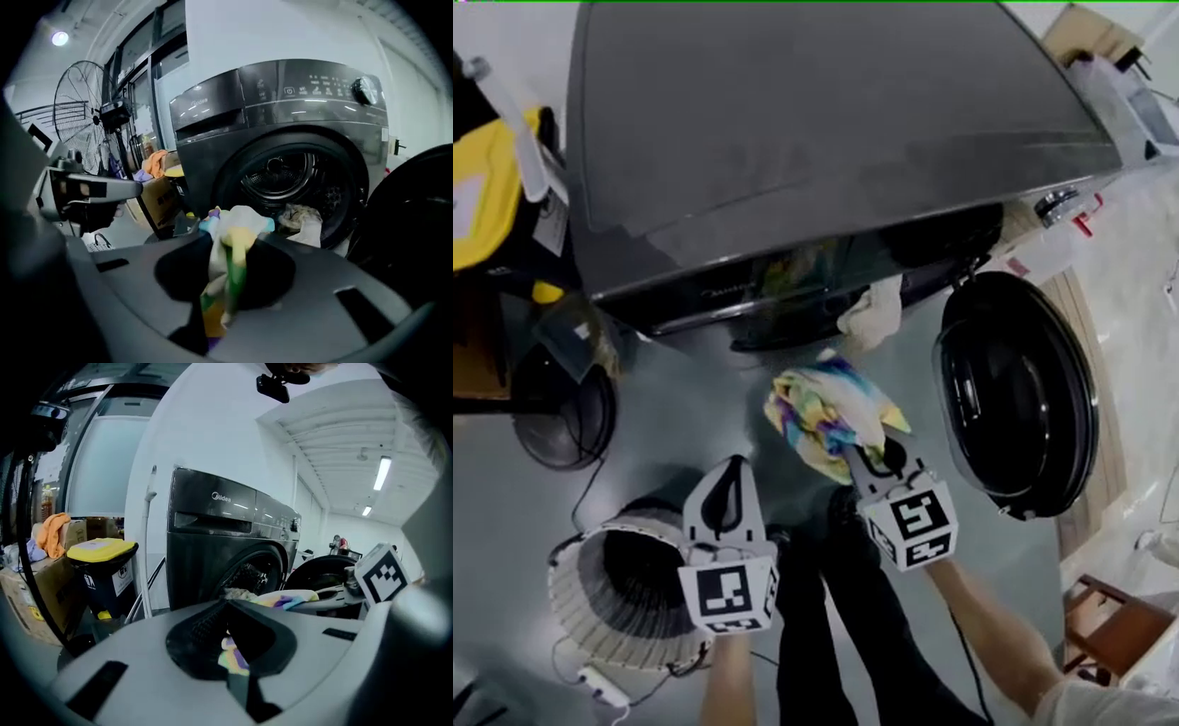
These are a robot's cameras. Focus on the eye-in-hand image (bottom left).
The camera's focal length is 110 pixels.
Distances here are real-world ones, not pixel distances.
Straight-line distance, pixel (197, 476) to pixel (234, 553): 19.7 centimetres.
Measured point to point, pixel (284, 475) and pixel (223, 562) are 202.0 centimetres apart.
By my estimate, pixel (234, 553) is 27.0 centimetres from the camera.
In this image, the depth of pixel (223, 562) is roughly 26.2 centimetres.
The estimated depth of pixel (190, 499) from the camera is 19.6 centimetres.
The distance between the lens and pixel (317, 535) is 378.4 centimetres.
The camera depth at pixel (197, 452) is 77.1 centimetres.
